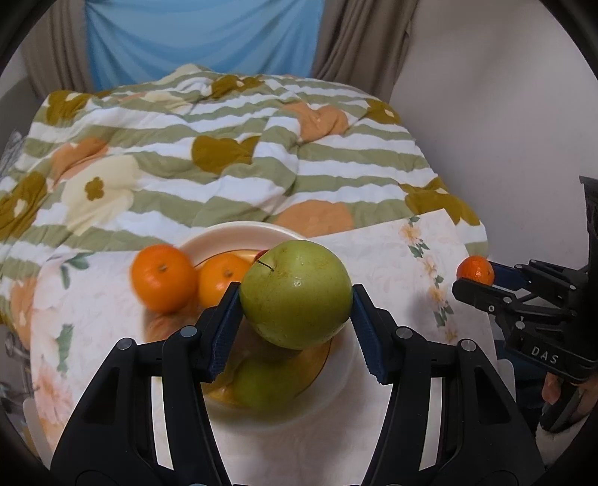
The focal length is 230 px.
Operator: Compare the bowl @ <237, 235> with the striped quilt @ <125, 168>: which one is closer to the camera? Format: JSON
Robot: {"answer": "bowl"}
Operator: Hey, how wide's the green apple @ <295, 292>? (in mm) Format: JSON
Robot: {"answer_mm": 52}
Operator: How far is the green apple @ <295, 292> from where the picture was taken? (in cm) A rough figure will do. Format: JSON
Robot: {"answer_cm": 9}
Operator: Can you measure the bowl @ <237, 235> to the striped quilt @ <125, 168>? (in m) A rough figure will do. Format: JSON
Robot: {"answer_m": 0.48}
